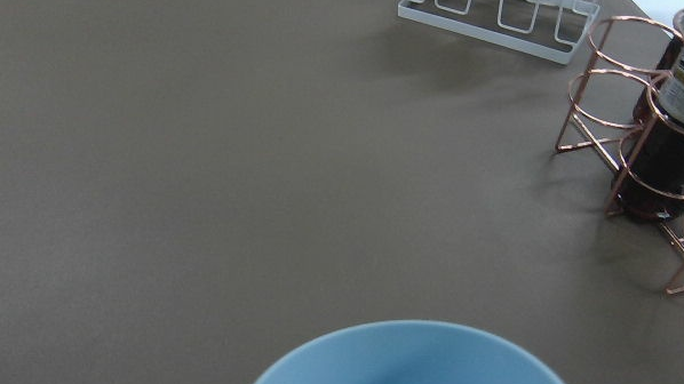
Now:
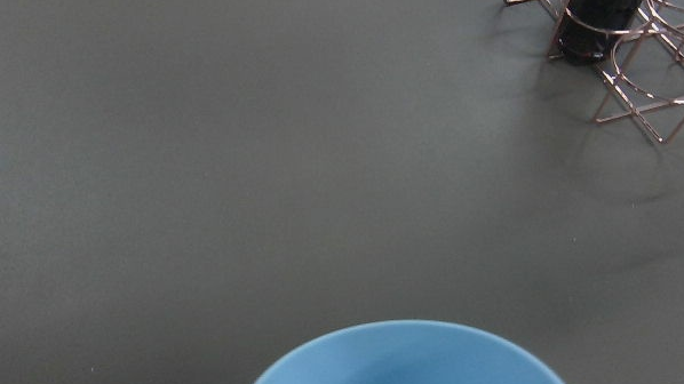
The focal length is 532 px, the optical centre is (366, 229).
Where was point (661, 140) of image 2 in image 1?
out of view
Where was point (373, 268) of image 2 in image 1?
out of view
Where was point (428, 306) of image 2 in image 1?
out of view
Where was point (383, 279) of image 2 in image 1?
out of view
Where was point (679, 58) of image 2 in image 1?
out of view
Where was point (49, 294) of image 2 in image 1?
out of view
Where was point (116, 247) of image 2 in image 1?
out of view
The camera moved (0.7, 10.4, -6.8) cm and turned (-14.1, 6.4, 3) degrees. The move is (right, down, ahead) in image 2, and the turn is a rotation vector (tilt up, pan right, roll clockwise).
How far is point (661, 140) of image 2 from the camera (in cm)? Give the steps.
Same point in image 1: out of view, so can't triangulate
Depth by eye ≈ 46.1 cm
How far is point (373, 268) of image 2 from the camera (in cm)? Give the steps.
Same point in image 1: out of view, so can't triangulate
Depth by eye ≈ 39.1 cm
